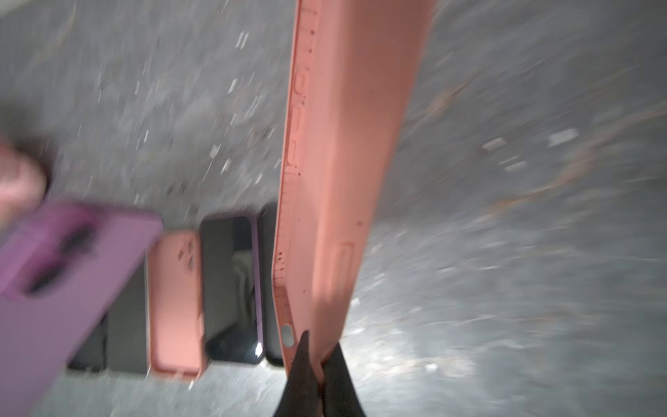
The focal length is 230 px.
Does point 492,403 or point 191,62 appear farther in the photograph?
point 191,62

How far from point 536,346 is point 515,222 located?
0.305 feet

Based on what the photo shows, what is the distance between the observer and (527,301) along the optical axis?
0.191 meters

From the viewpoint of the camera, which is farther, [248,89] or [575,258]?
[248,89]

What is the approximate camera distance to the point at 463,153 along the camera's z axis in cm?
21.3

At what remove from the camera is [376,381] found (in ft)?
0.703

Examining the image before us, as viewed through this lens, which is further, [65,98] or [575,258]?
[65,98]

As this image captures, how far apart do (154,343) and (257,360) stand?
13.6cm

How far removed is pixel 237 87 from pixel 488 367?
36.5 centimetres

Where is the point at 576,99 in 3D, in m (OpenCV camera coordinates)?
(0.214, -0.085, 0.195)

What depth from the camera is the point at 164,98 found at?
30.9 cm

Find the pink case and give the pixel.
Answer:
(347,144)

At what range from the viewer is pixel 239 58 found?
285 millimetres

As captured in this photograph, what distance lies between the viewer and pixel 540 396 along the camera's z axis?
184 mm

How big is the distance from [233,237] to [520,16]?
1.126ft

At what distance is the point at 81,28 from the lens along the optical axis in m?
0.366

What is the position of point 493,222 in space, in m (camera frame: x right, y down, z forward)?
(0.150, 0.011, 0.202)

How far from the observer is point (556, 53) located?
20.2 centimetres
